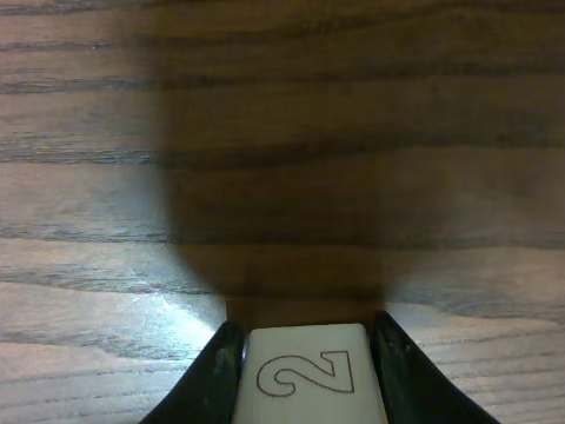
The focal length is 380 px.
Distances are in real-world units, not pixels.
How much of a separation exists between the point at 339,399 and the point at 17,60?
9.4cm

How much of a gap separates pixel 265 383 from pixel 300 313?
1.9 cm

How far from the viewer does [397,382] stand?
0.07 metres

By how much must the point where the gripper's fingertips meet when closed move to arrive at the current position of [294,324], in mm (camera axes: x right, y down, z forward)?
(0, -6, 3)

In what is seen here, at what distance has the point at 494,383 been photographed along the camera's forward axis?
105 millimetres

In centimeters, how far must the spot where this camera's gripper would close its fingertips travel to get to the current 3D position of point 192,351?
2.7

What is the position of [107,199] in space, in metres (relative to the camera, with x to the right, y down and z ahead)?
(-0.038, -0.003, 0.086)

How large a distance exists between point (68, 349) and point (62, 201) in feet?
0.13

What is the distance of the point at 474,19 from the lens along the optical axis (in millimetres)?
73

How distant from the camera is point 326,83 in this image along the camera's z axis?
0.08 m

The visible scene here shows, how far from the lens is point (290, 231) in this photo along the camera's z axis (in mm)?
89

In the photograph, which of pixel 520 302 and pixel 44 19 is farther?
pixel 520 302

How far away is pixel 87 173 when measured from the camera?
3.29 inches

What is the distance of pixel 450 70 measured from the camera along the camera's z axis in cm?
7.6

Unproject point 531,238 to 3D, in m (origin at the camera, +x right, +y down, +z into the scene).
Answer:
(0.060, 0.006, 0.090)

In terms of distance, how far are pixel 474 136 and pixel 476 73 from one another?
0.01 meters

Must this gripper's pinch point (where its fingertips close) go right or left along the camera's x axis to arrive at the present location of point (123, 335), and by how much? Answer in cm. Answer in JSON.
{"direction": "left", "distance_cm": 4.4}

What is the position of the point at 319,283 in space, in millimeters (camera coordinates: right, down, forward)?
(9, 17, 93)

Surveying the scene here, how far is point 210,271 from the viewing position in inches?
3.62

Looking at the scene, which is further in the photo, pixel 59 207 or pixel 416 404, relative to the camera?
pixel 59 207

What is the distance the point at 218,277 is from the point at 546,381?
0.10m

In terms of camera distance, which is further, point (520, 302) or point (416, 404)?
point (520, 302)

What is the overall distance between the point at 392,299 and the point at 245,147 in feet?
0.17

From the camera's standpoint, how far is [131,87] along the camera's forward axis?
7.7cm
